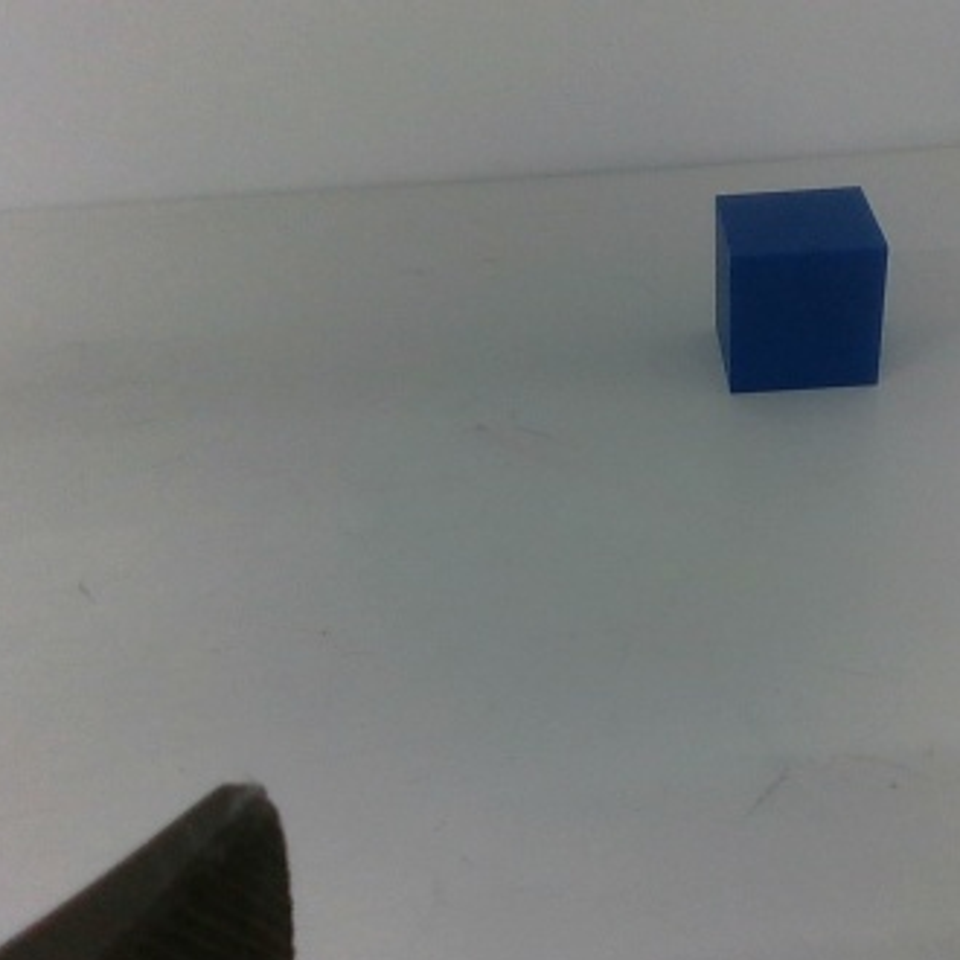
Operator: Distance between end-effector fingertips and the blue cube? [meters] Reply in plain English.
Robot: Around 0.332 meters, I'd say.
